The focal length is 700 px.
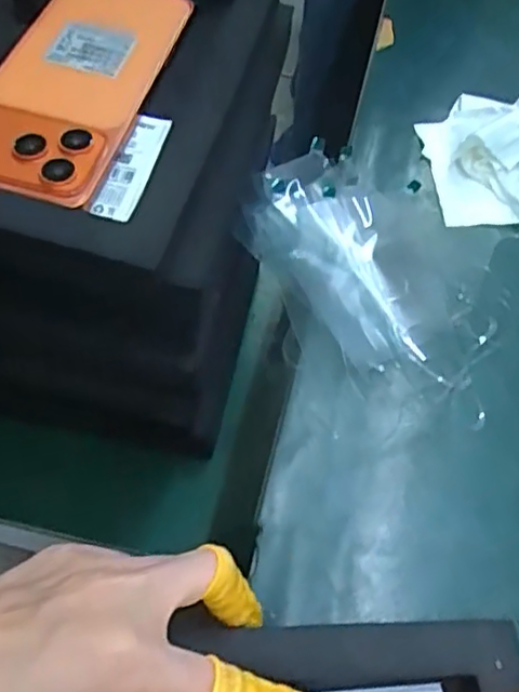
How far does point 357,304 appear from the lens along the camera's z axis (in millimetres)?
404

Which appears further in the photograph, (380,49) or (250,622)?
(380,49)

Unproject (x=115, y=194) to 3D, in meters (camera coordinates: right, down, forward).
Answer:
(-0.068, -0.072, 0.329)

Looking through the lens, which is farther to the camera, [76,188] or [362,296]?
[362,296]

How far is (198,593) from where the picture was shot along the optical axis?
27.8 centimetres

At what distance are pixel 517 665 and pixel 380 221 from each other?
25.2 cm

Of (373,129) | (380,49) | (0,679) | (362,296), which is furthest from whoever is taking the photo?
(380,49)

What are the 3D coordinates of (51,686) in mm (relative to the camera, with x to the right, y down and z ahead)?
(-68, 112, 241)

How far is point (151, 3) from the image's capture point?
377 mm

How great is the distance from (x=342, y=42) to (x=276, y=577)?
976 millimetres

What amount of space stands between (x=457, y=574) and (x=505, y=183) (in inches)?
9.85

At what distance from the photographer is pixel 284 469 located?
0.349 metres

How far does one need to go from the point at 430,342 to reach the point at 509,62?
24.0cm

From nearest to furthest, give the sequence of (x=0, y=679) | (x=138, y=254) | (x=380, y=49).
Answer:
(x=0, y=679) < (x=138, y=254) < (x=380, y=49)

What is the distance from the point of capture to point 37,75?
0.347m

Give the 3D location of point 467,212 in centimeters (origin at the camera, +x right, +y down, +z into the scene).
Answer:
(13.5, -8.6, 44.4)

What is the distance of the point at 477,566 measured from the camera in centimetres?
34.4

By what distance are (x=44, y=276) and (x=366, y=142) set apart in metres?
0.239

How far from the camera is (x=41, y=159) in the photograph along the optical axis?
32.2cm

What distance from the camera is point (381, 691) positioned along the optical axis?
0.304 meters

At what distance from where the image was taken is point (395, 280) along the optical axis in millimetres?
418

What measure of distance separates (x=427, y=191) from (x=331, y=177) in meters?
0.063

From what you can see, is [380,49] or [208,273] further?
[380,49]
